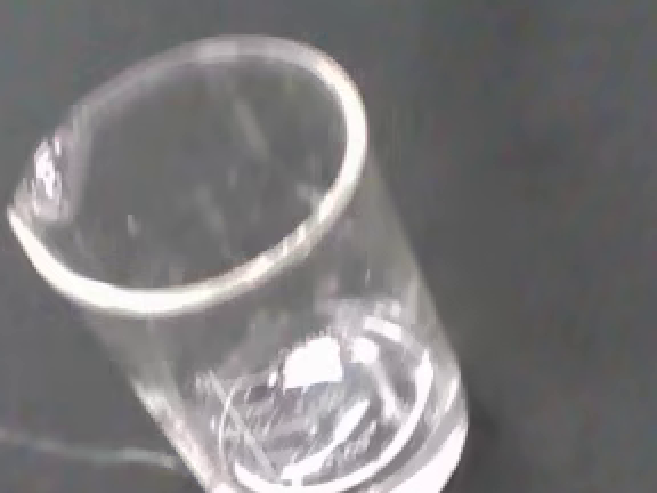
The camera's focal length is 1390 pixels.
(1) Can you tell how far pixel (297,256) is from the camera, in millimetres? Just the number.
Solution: 248
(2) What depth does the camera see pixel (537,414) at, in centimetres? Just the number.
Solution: 31.9
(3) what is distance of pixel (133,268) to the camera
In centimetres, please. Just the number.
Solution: 29.5
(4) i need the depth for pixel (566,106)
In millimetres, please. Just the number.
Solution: 384
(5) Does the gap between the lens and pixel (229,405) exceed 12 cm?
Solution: Yes.
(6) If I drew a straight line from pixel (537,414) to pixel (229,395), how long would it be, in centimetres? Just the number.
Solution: 8.1
